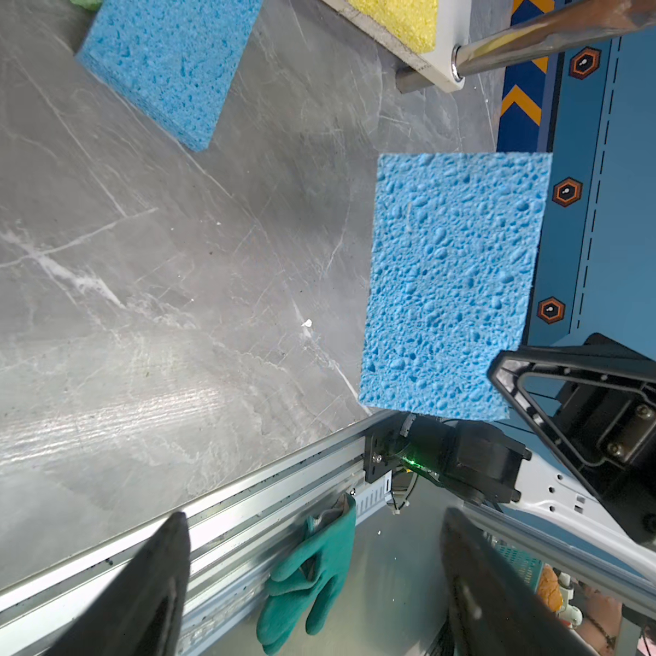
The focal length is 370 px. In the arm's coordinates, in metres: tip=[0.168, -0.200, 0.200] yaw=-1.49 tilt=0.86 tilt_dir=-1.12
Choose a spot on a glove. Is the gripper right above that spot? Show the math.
Glove: pixel (310, 575)
Where the gripper would land: (77, 369)
Offset right in the picture ~ 0.172 m
Offset up in the picture ~ -0.238 m
Picture right, in the arm's axes = (cos(yaw), sin(yaw)) = (cos(-1.49), sin(-1.49)) = (0.081, -0.997)
Picture up, in the arm's axes = (-sin(yaw), cos(yaw)) = (0.997, 0.081)
Move = offset right * picture right + offset up * picture up = 0.172 * (0.081, -0.997) + (-0.238) * (0.997, 0.081) = (-0.223, -0.191) m
Goal = tip + move = (0.168, -0.200) + (-0.223, -0.191) = (-0.055, -0.391) m
Length of the move = sqrt((-0.223)**2 + (-0.191)**2) = 0.294 m
Lined up (within 0.02 m)? 0.294 >= 0.02, so no
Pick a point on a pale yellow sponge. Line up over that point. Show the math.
Pale yellow sponge: pixel (401, 23)
Where the gripper would land: (77, 369)
Offset right in the picture ~ 0.210 m
Offset up in the picture ~ 0.220 m
Picture right, in the arm's axes = (cos(yaw), sin(yaw)) = (cos(-1.49), sin(-1.49)) = (0.081, -0.997)
Picture up, in the arm's axes = (-sin(yaw), cos(yaw)) = (0.997, 0.081)
Move = offset right * picture right + offset up * picture up = 0.210 * (0.081, -0.997) + 0.220 * (0.997, 0.081) = (0.236, -0.192) m
Goal = tip + move = (0.168, -0.200) + (0.236, -0.192) = (0.404, -0.392) m
Length of the move = sqrt(0.236**2 + (-0.192)**2) = 0.304 m
Already lined up (within 0.02 m)? 0.304 >= 0.02, so no
